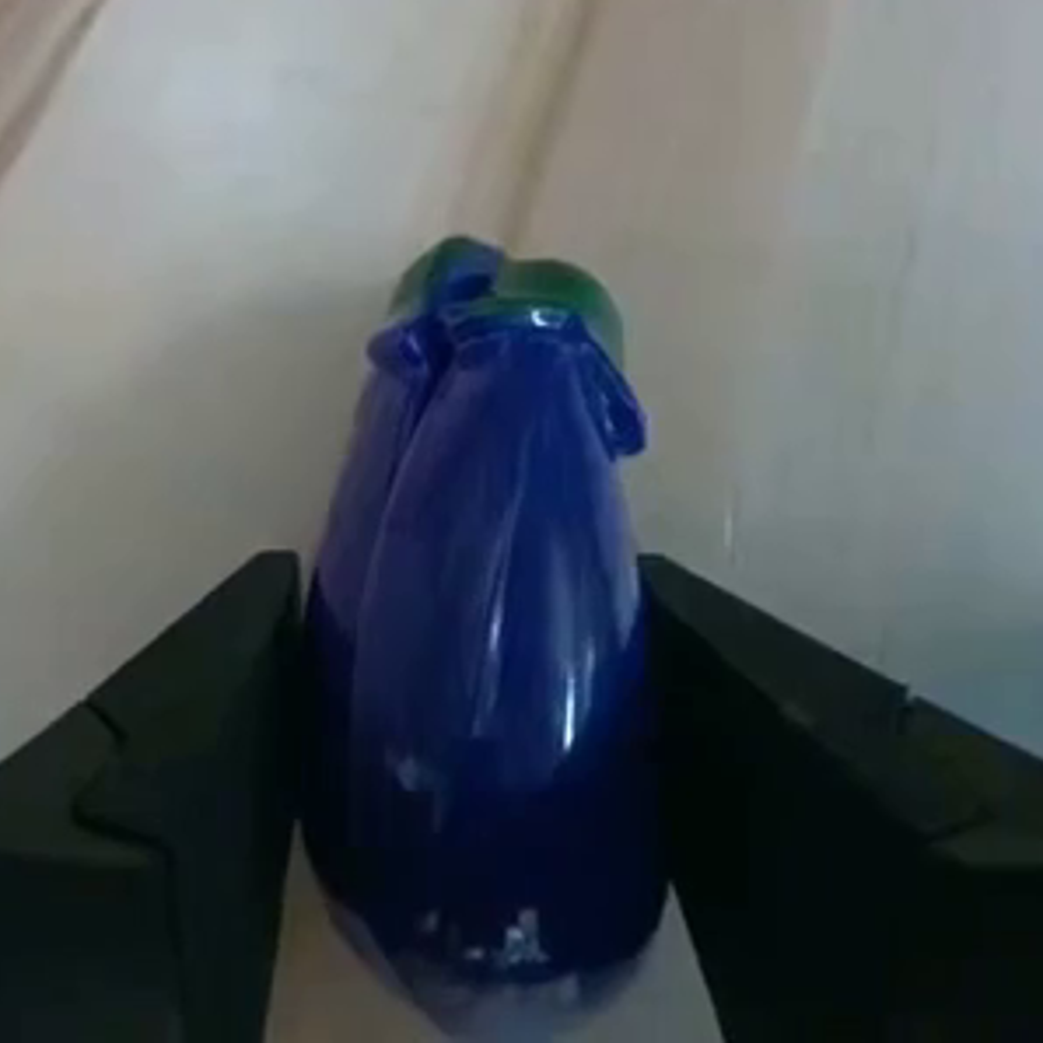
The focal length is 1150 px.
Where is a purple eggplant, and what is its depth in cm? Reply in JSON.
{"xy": [470, 624], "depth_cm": 8.5}
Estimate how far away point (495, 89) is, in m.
0.139
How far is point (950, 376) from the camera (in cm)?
13.9
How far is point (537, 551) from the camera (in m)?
0.087
